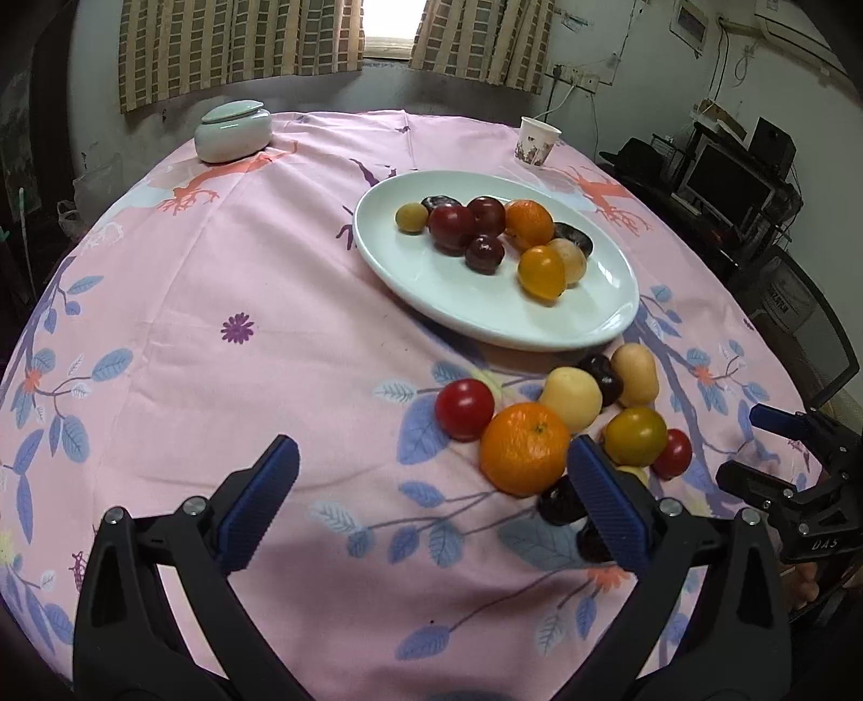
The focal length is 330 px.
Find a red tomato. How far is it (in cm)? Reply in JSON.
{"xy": [465, 409], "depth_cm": 16.3}
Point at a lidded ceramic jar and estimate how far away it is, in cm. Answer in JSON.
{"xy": [233, 131], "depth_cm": 36.0}
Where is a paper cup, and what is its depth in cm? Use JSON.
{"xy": [537, 142], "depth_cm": 45.5}
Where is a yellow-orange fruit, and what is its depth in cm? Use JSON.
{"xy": [542, 273], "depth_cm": 22.7}
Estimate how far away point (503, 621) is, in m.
0.11
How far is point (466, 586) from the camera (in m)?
0.12
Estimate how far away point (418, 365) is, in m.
0.20
